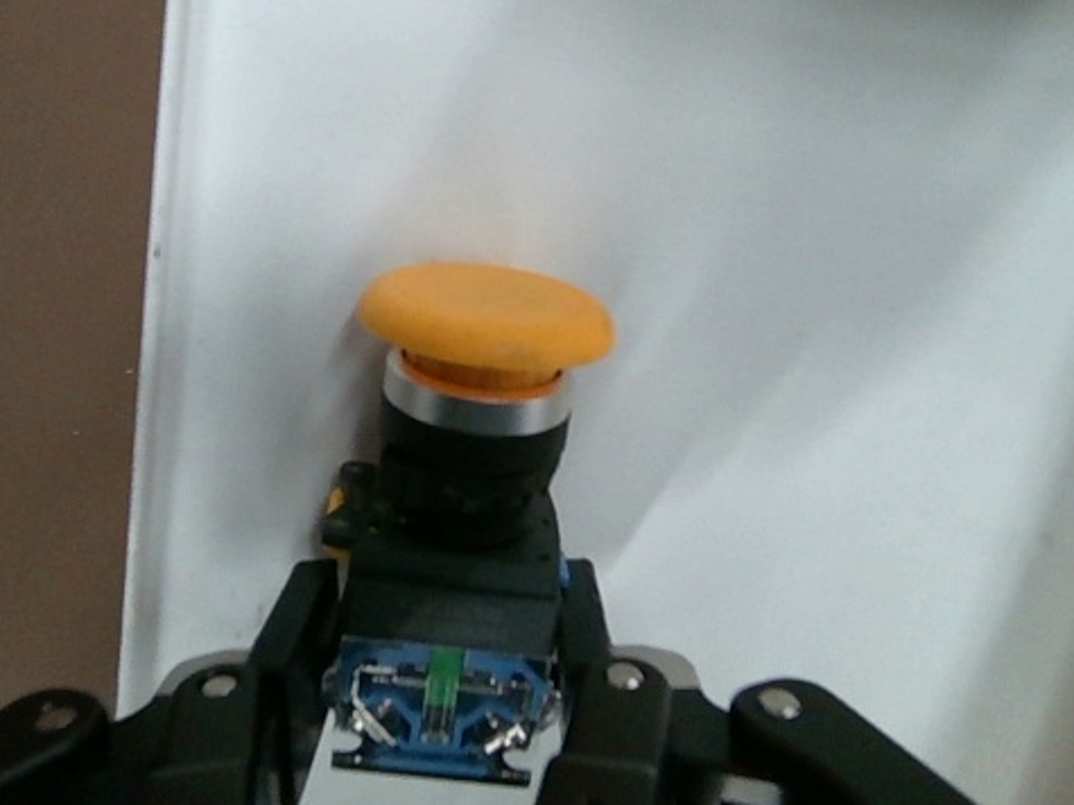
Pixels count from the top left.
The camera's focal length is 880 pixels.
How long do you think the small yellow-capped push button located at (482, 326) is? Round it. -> ~0.04 m
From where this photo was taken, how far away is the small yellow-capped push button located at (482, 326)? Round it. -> ~0.13 m
